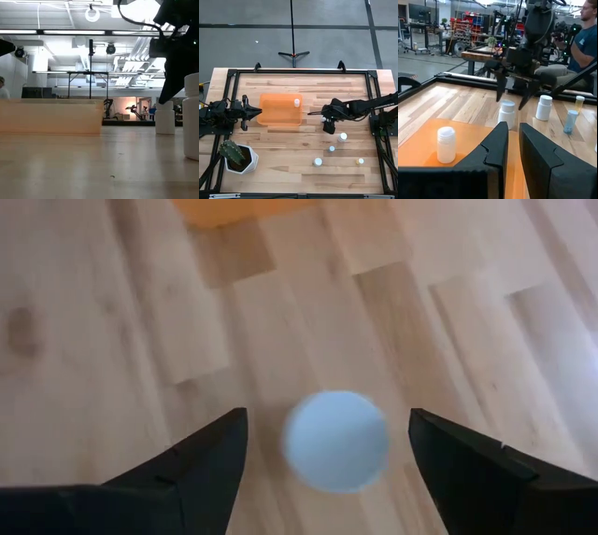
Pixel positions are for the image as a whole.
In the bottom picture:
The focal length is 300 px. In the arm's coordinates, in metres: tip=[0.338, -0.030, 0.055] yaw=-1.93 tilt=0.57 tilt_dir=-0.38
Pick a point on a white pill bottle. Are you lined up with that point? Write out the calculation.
White pill bottle: pixel (336, 440)
Where the gripper would land: (332, 419)
Offset right in the image: about 0.002 m
Offset up in the image: about -0.007 m
Image right, in the arm's axes = (cos(yaw), sin(yaw)) = (cos(-1.93), sin(-1.93)) = (-0.352, -0.936)
Image up, in the arm's axes = (-sin(yaw), cos(yaw)) = (0.936, -0.352)
Move = offset right * image right + offset up * image up = 0.002 * (-0.352, -0.936) + (-0.007) * (0.936, -0.352) = (-0.007, 0.001) m
New position = tip + move = (0.338, -0.030) + (-0.007, 0.001) = (0.331, -0.029) m
Distance to move = sqrt((-0.007)^2 + 0.001^2) = 0.007 m
Lined up (within 0.02 m)? 0.007 < 0.02, so yes
